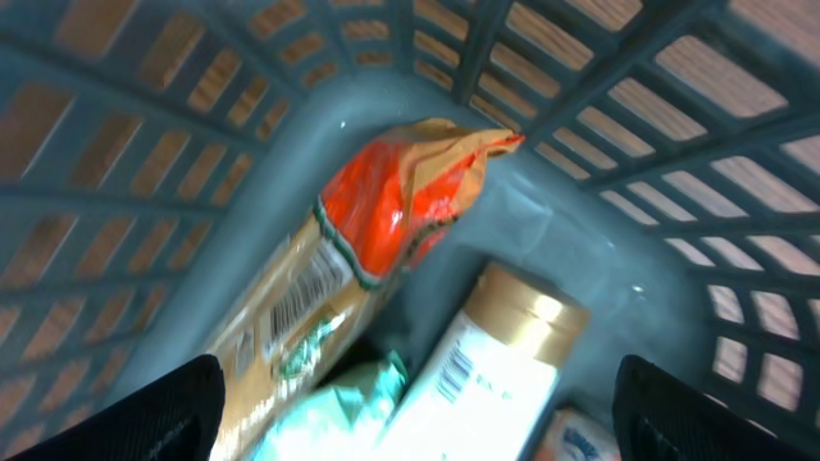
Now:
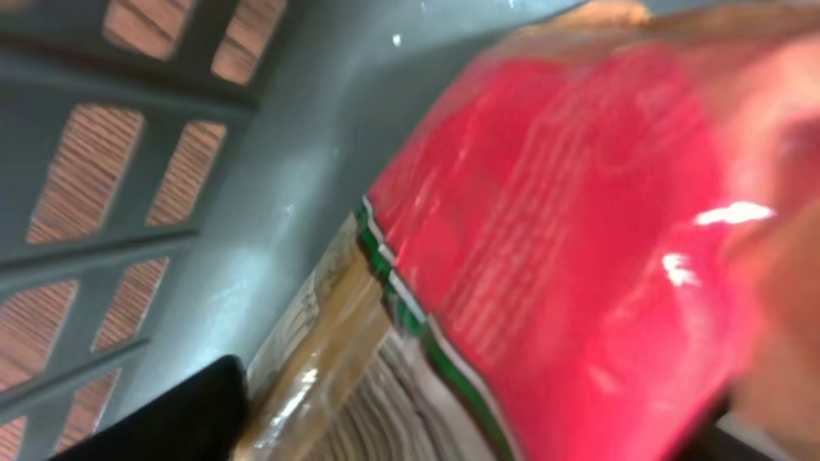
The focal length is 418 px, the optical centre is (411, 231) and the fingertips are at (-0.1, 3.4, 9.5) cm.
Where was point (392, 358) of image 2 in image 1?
[321, 250]
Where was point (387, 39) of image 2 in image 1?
[339, 124]
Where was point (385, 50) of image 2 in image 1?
[336, 129]
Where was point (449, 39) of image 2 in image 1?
[368, 126]
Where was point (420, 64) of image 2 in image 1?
[355, 137]
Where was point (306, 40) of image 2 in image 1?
[298, 121]
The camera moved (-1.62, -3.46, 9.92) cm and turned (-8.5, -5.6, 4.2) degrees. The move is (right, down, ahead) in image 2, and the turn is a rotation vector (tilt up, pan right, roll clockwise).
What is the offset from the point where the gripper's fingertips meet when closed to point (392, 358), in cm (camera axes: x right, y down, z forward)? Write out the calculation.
Same point in image 1: (321, 250)
Lens distortion: small
Without the rotation = (321, 250) rotated by (8.5, 5.6, -4.2) degrees = (362, 193)
Shift in y = 193 - 358 = -165 px
Pixels from centre = 193 - 231 = -38 px
Depth = (focal length * move down - pixels from centre * move ahead) / shift = (418 * (-3.46) - (-38) * 9.92) / (-165) = (-1446.28 - (-376.96)) / (-165) = -1069.32 / (-165) = 6.5 cm
Right of the camera = (x - centre x) * depth / focal length = (392 - 411) * 6.5 / 418 = -0.3 cm
Down from the camera = (y - centre y) * depth / focal length = (358 - 231) * 6.5 / 418 = 2.0 cm
Offset = (right, down, depth) - fingertips = (-0.3, 2.0, 6.5) - (-0.1, 3.4, 9.5) = (-0.2, -1.4, -3.0) cm
Between the fingers? no
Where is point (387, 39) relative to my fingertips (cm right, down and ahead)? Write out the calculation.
Same point in image 1: (339, 124)
Lens distortion: small
Without the rotation = (339, 124) rotated by (8.5, 5.6, -4.2) degrees = (368, 61)
Shift in y = 61 - 39 = 22 px
Pixels from centre = 61 - 231 = -170 px
Depth = (focal length * move down - pixels from centre * move ahead) / shift = (418 * (-3.46) - (-170) * 9.92) / 22 = (-1446.28 - (-1686.4)) / 22 = 240.12 / 22 = 10.9 cm
Right of the camera = (x - centre x) * depth / focal length = (387 - 411) * 10.9 / 418 = -0.6 cm
Down from the camera = (y - centre y) * depth / focal length = (39 - 231) * 10.9 / 418 = -5.0 cm
Offset = (right, down, depth) - fingertips = (-0.6, -5.0, 10.9) - (-0.1, 3.4, 9.5) = (-0.5, -8.4, 1.4) cm
Between the fingers? no
